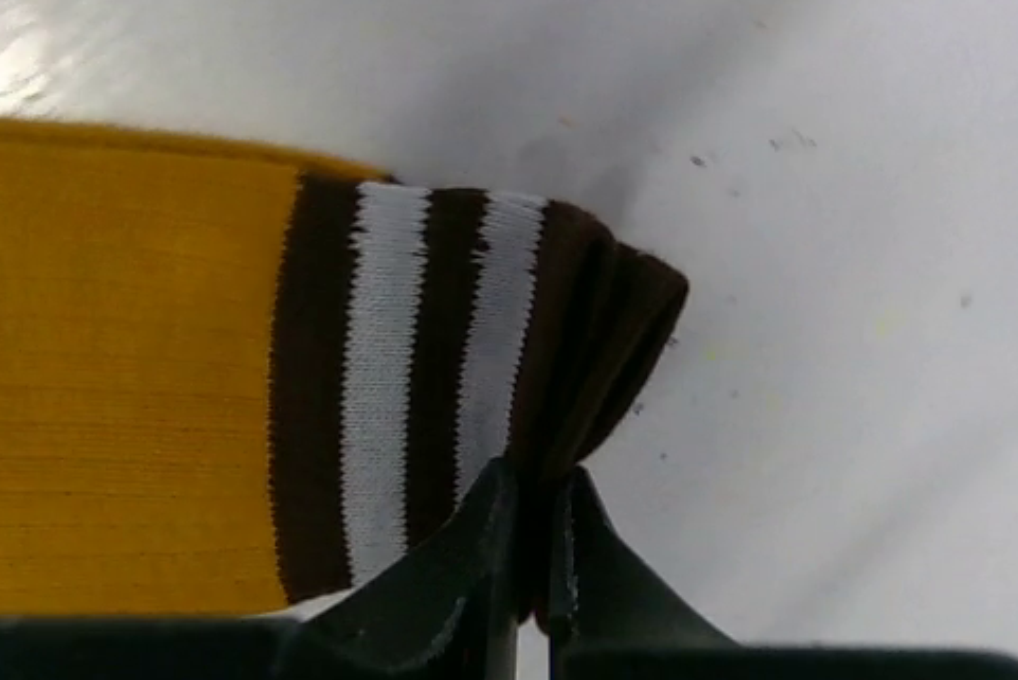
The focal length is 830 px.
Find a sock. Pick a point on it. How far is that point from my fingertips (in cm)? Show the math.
Where the fingertips would meet: pixel (543, 481), depth ≈ 14.9 cm
Sock: pixel (210, 371), depth ≈ 13.2 cm
Forward = object depth - fingertip depth = 13.2 - 14.9 = -1.7 cm
Right of the fingertips ≈ -5.3 cm
Down from the fingertips ≈ -1.9 cm
Total distance = √(forward² + right² + down²) = √((-1.7)² + (-5.3)² + (-1.9)²) = 5.9 cm
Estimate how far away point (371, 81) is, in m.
0.13
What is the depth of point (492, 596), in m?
0.09
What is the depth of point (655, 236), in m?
0.16
